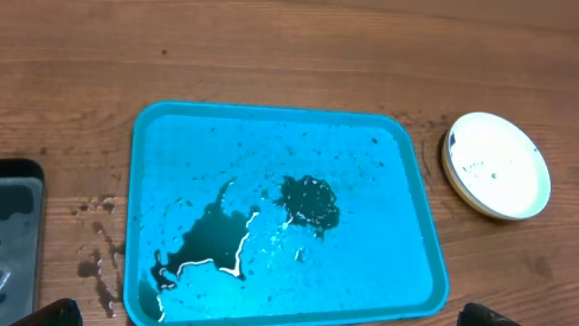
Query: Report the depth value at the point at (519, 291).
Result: 562 mm
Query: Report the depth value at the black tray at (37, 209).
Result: 423 mm
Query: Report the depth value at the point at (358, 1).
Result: 741 mm
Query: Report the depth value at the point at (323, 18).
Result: 713 mm
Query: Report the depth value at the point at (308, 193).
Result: 533 mm
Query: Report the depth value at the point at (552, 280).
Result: 587 mm
